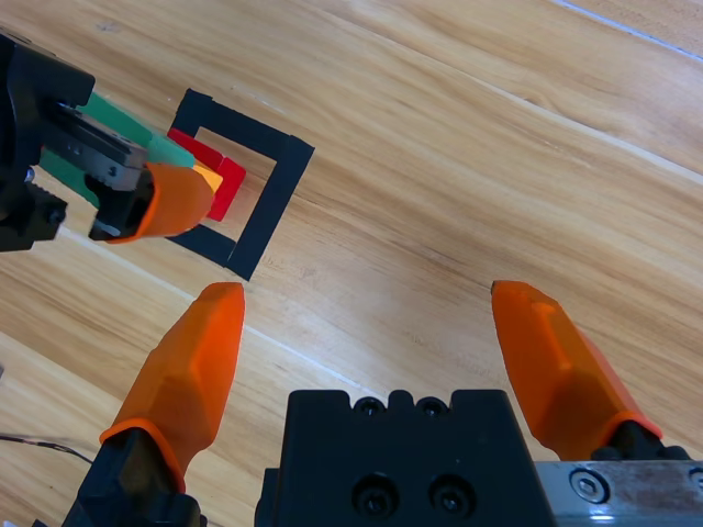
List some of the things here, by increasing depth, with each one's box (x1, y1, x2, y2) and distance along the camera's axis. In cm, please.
1. yellow block: [193, 161, 223, 193]; 24.9 cm
2. red block: [167, 128, 246, 222]; 28.0 cm
3. black tape square: [169, 89, 314, 280]; 29.6 cm

